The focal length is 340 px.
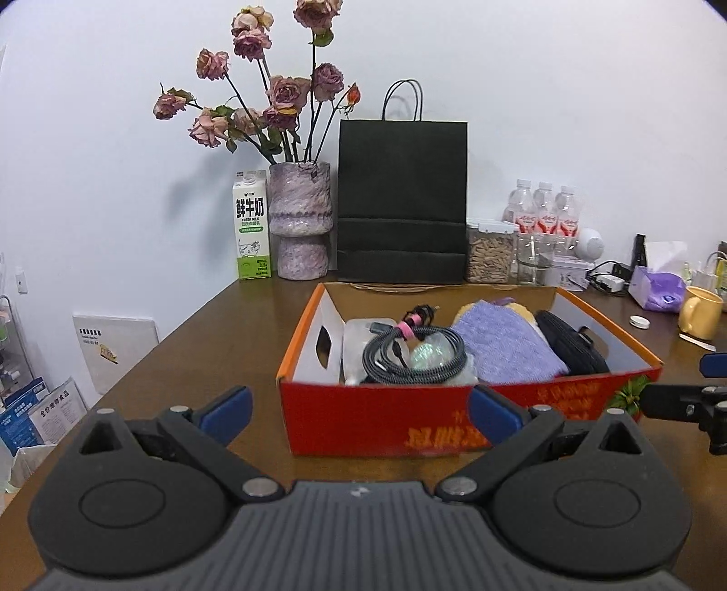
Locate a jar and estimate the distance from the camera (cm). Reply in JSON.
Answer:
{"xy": [489, 255], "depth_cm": 66.1}

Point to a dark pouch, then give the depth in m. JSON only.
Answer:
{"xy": [573, 348], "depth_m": 0.288}

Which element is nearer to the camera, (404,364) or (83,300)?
(404,364)

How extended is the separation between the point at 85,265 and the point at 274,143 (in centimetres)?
79.5

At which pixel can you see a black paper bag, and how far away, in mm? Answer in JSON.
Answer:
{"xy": [402, 200], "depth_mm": 635}

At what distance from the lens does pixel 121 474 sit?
5.1 centimetres

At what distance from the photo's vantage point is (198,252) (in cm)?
80.8

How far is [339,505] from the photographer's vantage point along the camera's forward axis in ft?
0.178

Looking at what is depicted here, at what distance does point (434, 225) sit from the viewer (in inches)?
25.31

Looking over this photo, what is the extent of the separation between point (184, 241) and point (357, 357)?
0.697 metres

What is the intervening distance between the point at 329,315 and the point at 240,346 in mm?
128

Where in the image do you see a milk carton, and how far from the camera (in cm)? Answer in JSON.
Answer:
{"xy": [251, 225], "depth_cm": 67.8}

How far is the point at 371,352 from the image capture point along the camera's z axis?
30.2 centimetres

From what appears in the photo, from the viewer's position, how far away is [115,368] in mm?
952

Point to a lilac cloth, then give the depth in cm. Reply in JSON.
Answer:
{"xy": [509, 350], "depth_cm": 29.7}

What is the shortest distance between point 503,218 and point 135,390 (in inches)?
30.94

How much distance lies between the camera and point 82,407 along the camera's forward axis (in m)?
1.025

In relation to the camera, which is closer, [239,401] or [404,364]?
[239,401]

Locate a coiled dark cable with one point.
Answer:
[411, 353]

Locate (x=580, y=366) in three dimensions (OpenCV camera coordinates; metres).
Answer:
(0.205, 0.058, 0.267)

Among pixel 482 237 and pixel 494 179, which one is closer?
pixel 482 237

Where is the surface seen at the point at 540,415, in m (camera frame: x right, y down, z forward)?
(0.054, 0.034, 0.089)

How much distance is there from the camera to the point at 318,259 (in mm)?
701
